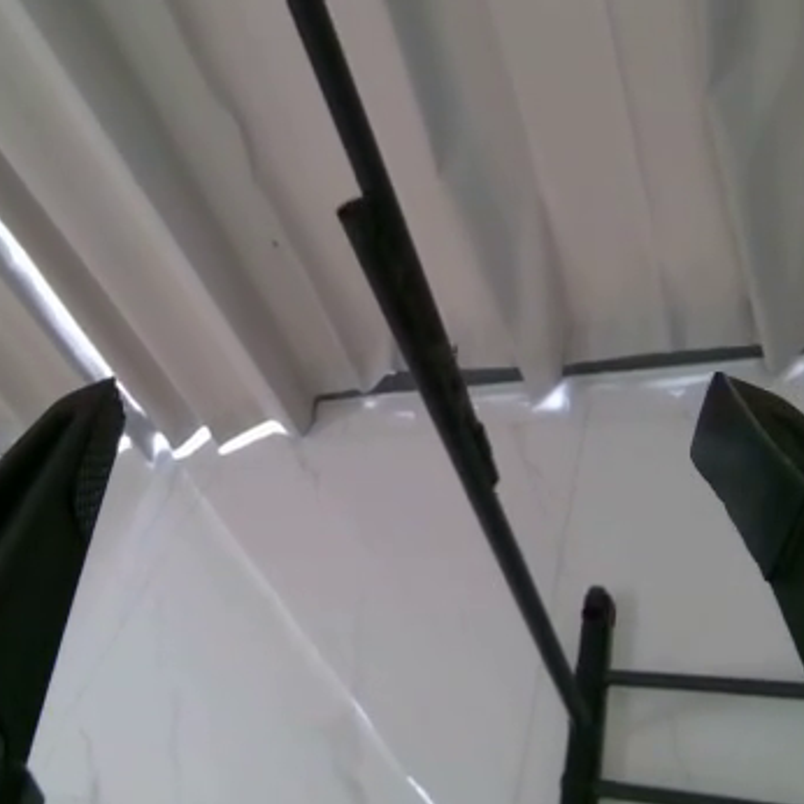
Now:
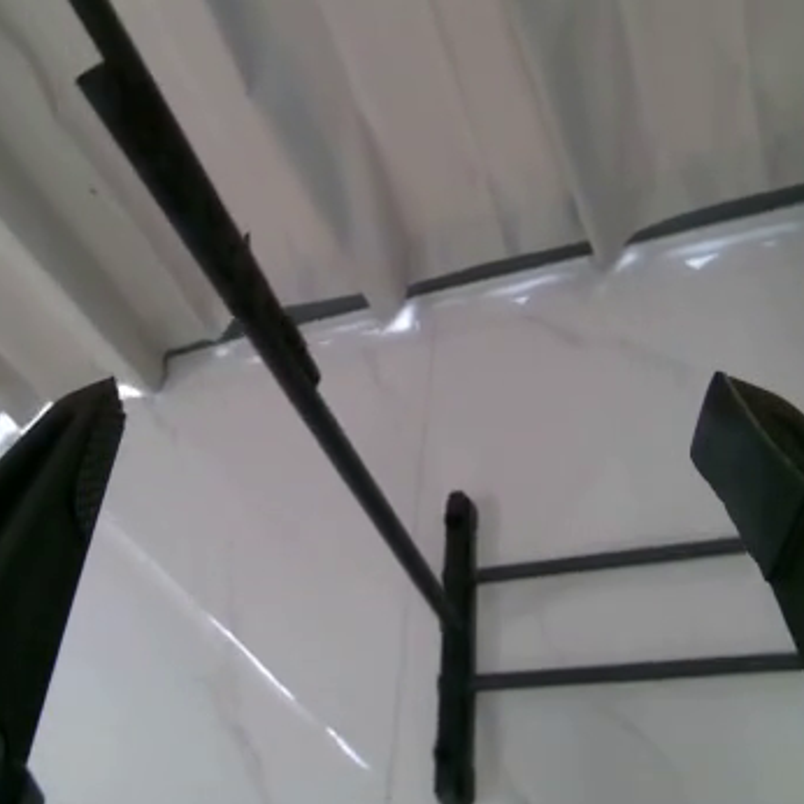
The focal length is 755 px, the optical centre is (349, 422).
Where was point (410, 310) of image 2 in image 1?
[563, 389]
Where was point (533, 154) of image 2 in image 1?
[713, 254]
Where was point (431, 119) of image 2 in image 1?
[612, 211]
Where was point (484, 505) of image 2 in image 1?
[624, 605]
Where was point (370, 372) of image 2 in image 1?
[517, 448]
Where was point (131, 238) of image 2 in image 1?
[302, 289]
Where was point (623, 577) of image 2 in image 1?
[768, 707]
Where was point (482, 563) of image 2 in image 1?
[615, 665]
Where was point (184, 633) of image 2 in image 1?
[310, 677]
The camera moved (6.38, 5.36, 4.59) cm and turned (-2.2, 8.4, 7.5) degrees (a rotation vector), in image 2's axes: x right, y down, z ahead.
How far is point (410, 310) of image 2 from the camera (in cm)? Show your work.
Same point in image 1: (563, 389)
Lens distortion: small
With the camera's turn undone = (563, 389) rotated by (2.2, -8.4, -7.5) degrees = (440, 341)
Disparity in y = 341 - 310 = 31 px
Pixels from centre = 341 - 422 = -81 px
Depth = (focal length × move down - pixels from centre × move ahead) / disparity = (755 × 5.36 - (-81) × 4.59) / 31 = (4046.8 - (-371.79)) / 31 = 4418.59 / 31 = 142.5 cm
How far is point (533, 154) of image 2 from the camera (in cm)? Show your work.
Same point in image 1: (713, 254)
Lens distortion: small
With the camera's turn undone = (713, 254) rotated by (2.2, -8.4, -7.5) degrees = (563, 196)
Disparity in y = 196 - 154 = 42 px
Pixels from centre = 196 - 422 = -226 px
Depth = (focal length × move down - pixels from centre × move ahead) / disparity = (755 × 5.36 - (-226) × 4.59) / 42 = (4046.8 - (-1037.34)) / 42 = 5084.14 / 42 = 121.1 cm
